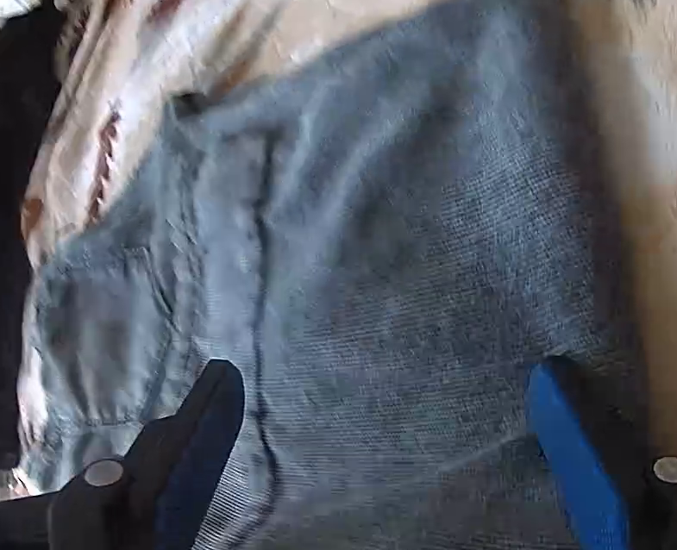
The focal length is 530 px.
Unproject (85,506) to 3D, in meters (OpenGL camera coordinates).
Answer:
(-0.039, -0.036, -0.069)

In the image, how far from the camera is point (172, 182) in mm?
271

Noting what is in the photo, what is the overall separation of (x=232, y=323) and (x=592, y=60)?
0.146 meters

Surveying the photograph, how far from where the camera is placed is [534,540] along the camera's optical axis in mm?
101

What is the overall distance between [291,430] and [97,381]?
173 mm

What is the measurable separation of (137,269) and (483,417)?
226 mm

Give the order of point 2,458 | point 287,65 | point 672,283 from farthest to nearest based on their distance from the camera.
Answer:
point 2,458
point 287,65
point 672,283

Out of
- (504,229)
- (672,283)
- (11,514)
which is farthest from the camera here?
(504,229)

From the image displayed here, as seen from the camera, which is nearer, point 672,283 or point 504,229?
point 672,283

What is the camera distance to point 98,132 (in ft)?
1.564

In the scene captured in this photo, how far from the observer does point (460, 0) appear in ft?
0.455

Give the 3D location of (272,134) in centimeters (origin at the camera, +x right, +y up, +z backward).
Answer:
(-2.5, 5.3, -19.5)

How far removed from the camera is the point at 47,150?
1.920ft

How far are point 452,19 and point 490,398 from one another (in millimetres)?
105

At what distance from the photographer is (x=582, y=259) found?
106 mm

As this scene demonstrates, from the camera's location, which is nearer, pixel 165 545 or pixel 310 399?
pixel 165 545

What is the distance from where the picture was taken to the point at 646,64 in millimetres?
106

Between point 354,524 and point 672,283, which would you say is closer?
point 672,283

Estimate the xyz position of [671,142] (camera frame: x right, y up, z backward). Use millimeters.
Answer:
(75, 29, -101)

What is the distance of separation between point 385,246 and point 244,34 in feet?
0.643

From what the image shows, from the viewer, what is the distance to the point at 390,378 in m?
0.138

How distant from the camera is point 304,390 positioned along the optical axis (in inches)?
6.28

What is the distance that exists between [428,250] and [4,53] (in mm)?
852
